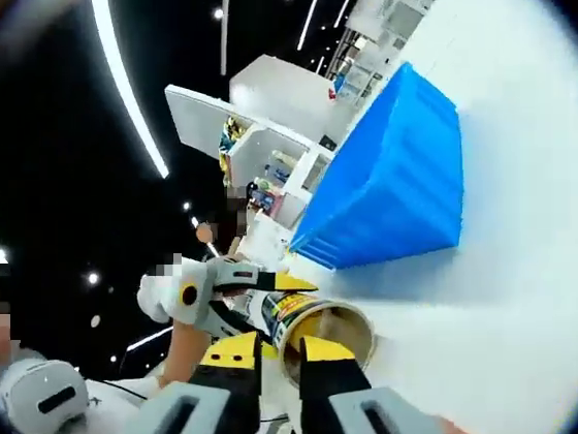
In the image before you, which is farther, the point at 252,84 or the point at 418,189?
the point at 252,84

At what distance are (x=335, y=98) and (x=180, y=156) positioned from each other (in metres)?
2.556

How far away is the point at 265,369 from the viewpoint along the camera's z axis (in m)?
0.324

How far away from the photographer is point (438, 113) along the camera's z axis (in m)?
0.131

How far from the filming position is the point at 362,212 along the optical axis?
0.391ft

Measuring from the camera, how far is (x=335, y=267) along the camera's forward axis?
0.944 feet

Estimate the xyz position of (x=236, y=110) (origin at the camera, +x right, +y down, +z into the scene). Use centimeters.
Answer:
(-33.5, -70.4, 127.4)

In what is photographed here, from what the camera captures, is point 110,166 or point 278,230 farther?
point 110,166

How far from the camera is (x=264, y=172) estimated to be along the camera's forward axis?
159.0cm

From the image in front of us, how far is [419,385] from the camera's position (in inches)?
2.81

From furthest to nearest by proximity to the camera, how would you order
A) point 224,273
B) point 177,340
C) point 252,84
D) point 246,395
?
point 252,84 → point 177,340 → point 224,273 → point 246,395

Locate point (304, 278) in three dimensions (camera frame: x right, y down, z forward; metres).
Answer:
(0.034, 0.128, 0.440)

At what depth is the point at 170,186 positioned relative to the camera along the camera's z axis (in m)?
3.349

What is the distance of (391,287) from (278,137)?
4.160ft

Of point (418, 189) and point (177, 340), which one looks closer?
point (418, 189)

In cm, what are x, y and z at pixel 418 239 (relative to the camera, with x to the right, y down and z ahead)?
(8.2, 1.3, 12.0)

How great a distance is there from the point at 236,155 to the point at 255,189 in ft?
0.937

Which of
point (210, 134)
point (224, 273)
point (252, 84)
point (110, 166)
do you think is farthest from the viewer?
point (252, 84)

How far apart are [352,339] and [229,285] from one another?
0.165m

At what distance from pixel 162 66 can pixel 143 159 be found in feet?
4.246

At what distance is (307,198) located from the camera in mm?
1151

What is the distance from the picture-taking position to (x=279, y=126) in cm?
127.0

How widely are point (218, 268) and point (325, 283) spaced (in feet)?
0.517
